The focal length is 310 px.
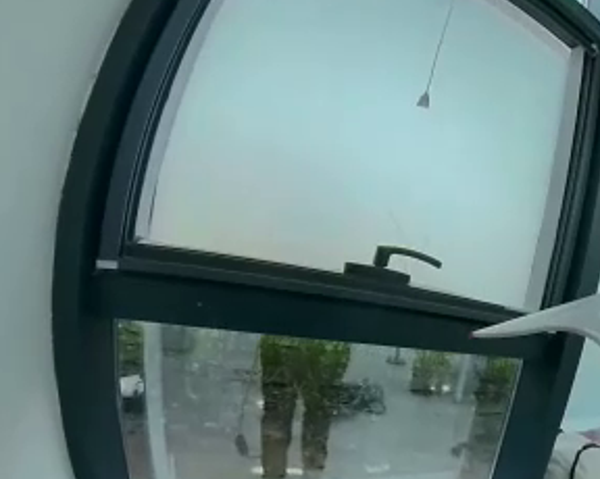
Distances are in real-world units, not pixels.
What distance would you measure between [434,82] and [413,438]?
2.613 feet

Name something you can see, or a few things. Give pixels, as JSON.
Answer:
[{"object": "squeegee", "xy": [580, 319]}]

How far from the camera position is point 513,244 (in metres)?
0.586

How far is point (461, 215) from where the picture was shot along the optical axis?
0.581m

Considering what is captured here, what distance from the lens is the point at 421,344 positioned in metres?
0.498

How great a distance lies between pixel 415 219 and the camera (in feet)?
1.877

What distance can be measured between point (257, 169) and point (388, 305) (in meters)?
0.305

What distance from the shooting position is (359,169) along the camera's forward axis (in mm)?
569

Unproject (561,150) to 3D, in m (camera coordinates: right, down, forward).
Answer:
(0.566, -0.257, 0.584)

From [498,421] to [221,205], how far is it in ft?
2.729

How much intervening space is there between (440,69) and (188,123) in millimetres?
460

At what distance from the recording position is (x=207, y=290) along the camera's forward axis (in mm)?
480

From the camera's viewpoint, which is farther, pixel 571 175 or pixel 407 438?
pixel 407 438

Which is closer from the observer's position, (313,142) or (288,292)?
(288,292)

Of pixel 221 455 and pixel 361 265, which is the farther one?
pixel 221 455

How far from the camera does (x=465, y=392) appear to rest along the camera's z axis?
628mm

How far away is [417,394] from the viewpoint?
0.625 meters

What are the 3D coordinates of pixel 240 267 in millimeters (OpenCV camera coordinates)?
(-86, 39, 491)
